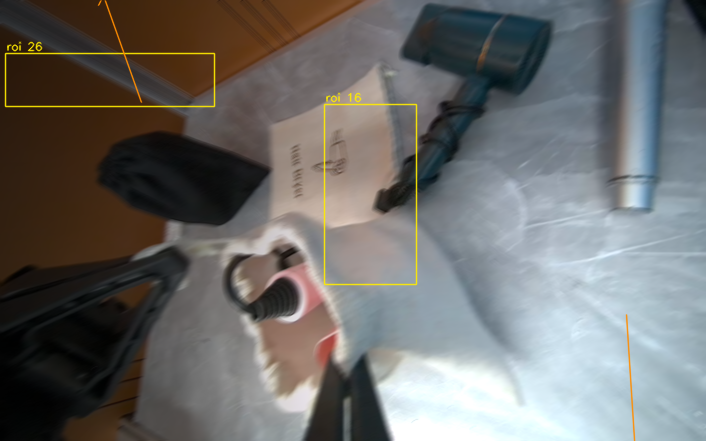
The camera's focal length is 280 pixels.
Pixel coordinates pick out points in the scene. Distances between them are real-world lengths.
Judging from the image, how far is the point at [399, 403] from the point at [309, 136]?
38.0 centimetres
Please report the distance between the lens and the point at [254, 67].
60.5 centimetres
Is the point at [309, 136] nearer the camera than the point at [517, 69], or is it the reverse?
The point at [517, 69]
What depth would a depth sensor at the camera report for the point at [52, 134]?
54.0 centimetres
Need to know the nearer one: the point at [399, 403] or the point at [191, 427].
The point at [399, 403]
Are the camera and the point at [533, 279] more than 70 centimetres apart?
Nope
